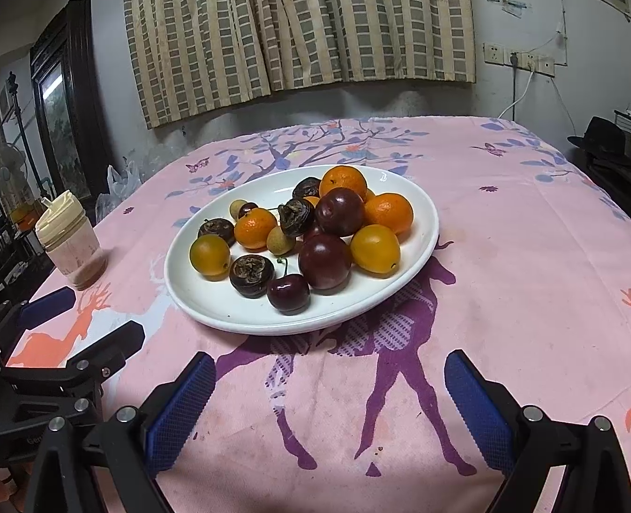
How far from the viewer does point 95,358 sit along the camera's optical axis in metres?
0.104

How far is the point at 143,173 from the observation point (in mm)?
1121

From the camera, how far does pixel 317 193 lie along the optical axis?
0.314 meters

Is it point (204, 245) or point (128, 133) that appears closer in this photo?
point (204, 245)

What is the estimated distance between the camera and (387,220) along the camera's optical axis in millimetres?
229

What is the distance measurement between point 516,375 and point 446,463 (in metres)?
0.073

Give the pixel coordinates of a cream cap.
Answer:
(60, 215)

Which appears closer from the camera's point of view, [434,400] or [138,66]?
[434,400]

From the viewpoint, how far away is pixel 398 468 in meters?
0.113

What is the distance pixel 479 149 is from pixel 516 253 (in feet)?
1.042

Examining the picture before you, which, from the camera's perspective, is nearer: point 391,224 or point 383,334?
point 383,334

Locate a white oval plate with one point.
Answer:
(218, 310)

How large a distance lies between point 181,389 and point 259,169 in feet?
1.468

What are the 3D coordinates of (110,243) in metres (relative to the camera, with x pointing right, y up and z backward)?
(-0.338, 0.026, -0.384)

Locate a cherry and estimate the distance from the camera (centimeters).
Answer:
(288,294), 19.7 centimeters

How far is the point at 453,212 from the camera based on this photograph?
11.29 inches

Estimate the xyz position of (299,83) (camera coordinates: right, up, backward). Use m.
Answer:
(-0.068, 0.656, -0.946)

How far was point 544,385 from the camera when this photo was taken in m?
0.122

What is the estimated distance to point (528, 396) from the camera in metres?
0.121

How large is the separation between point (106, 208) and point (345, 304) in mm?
1317
